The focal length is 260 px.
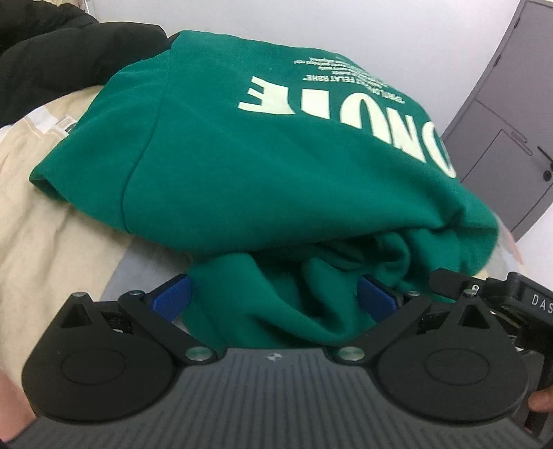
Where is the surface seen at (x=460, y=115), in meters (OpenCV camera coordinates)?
(1.210, -0.739, 1.320)

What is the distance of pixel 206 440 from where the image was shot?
1.41 inches

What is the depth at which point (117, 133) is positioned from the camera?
0.431 feet

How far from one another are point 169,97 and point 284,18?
4.264ft

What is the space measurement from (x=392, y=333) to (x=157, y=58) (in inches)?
9.51

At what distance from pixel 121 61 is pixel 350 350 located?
426 millimetres

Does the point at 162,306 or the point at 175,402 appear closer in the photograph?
the point at 175,402

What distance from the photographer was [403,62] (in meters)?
1.157

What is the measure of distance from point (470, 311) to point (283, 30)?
4.696 feet

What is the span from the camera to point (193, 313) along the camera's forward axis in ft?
0.472

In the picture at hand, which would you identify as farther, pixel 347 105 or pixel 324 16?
pixel 324 16

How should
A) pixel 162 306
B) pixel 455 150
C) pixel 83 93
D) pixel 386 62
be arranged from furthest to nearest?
pixel 455 150, pixel 386 62, pixel 83 93, pixel 162 306

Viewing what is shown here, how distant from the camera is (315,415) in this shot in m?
0.043

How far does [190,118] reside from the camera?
0.485ft

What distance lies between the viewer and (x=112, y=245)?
171 millimetres

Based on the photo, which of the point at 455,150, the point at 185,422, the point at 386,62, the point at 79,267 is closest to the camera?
the point at 185,422

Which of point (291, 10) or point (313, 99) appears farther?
point (291, 10)

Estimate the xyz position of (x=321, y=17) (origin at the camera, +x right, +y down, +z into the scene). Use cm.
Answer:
(21.6, -106.5, 100.6)

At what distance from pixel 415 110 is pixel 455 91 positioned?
1470 mm

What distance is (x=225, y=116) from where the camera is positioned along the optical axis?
165 millimetres

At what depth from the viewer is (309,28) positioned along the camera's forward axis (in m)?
1.056

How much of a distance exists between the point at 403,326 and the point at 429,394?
0.032 metres

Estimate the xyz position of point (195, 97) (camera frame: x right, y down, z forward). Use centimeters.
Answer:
(-5.9, -9.1, 16.3)
